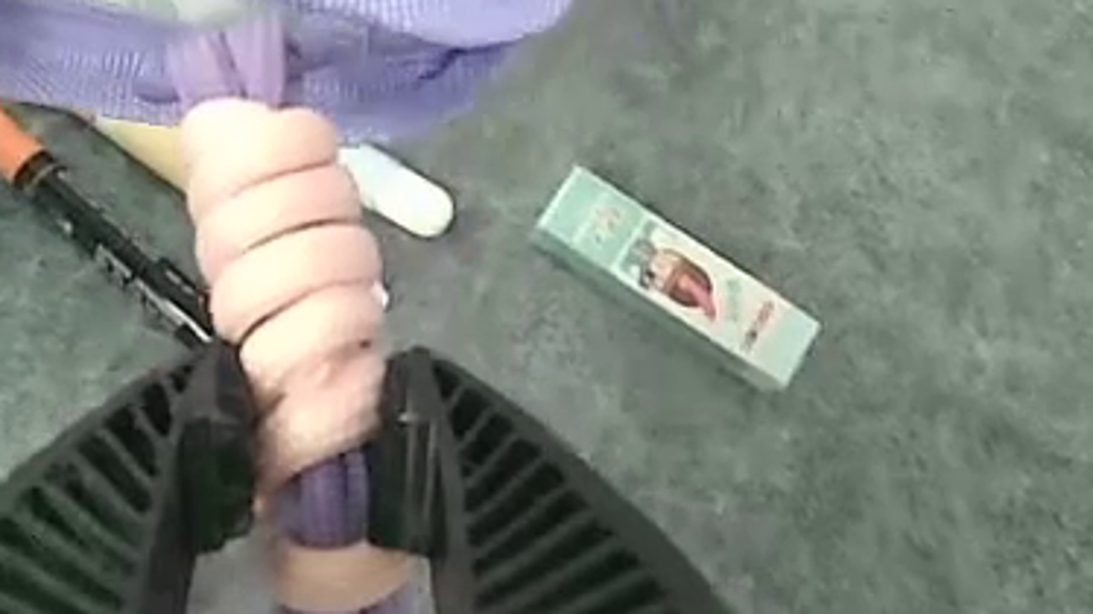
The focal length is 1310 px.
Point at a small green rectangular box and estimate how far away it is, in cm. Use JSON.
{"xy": [594, 229], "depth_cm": 26.9}
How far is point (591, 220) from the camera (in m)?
0.269
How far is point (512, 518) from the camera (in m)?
0.109
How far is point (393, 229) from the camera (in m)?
0.282
